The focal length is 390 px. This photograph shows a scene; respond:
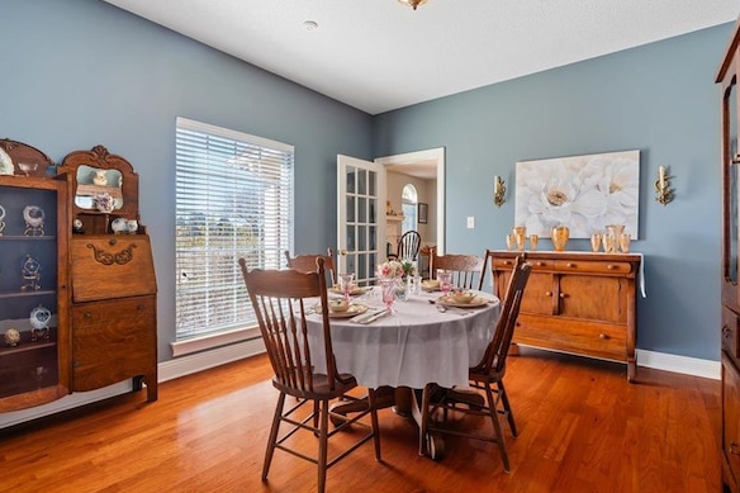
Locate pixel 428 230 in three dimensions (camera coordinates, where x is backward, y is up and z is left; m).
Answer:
(-9.08, 0.39, -1.38)

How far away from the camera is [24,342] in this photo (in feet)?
7.15

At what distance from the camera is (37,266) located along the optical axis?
2277 millimetres

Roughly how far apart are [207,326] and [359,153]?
2737mm

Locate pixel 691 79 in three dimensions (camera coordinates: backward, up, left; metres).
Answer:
(-3.03, 1.31, -2.52)

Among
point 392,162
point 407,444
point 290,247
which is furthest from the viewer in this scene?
point 392,162

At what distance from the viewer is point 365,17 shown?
2.77m

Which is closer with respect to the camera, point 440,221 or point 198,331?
point 198,331

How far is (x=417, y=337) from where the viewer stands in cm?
163

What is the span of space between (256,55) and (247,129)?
0.64 metres

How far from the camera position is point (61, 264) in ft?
7.24

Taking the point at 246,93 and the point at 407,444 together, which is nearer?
the point at 407,444

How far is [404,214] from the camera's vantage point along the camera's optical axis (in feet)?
27.8

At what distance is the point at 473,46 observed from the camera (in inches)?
126

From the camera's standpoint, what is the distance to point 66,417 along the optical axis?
2350mm

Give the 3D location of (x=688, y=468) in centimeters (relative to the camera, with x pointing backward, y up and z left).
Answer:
(-182, -103, -148)

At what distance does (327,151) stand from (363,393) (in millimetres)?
2727

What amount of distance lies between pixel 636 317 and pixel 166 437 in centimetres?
350

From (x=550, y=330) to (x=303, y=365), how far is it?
2.42 meters

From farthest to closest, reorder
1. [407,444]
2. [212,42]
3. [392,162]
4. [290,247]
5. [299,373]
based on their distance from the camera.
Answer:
[392,162]
[290,247]
[212,42]
[407,444]
[299,373]

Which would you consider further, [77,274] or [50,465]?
[77,274]

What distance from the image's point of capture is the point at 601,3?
8.59 feet

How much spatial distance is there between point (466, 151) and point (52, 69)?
356cm
